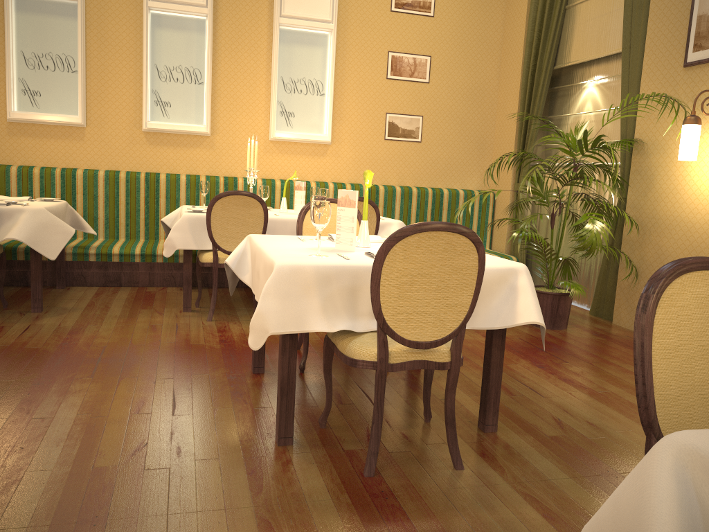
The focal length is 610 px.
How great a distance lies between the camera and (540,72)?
20.6 ft

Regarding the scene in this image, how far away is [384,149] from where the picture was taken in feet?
22.4

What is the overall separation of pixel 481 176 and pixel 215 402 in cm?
508

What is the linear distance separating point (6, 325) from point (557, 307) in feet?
12.9

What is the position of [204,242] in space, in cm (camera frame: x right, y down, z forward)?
(-112, -18, 458)

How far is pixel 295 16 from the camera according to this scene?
20.6ft

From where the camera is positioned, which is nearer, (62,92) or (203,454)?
(203,454)

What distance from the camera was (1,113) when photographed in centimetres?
578

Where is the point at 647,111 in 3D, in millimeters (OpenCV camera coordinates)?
(2289, -1206, 4805)

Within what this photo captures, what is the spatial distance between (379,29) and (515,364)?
14.0 feet

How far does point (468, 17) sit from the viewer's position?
685 centimetres

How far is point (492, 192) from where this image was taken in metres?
7.09

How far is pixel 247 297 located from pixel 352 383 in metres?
2.31

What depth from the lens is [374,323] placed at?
243 centimetres

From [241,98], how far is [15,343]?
140 inches

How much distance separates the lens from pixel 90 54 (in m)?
5.90

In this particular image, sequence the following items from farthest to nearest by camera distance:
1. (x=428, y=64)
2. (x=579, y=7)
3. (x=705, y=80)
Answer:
(x=428, y=64) > (x=579, y=7) > (x=705, y=80)

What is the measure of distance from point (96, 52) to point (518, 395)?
16.7 feet

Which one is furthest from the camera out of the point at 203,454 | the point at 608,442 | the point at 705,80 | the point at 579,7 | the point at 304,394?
the point at 579,7

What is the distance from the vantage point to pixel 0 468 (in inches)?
85.5

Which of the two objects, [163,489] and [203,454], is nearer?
[163,489]

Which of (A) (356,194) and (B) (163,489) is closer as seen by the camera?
(B) (163,489)

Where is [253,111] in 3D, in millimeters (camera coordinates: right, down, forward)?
(-1048, -1603, 6387)
